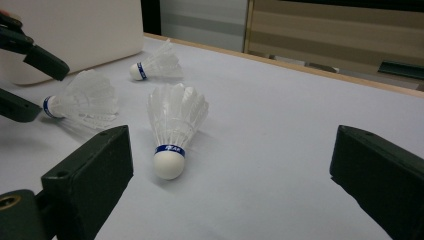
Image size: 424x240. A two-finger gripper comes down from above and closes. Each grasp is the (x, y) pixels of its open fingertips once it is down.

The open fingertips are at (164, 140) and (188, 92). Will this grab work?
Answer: No

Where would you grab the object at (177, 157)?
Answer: [[136, 126], [219, 110]]

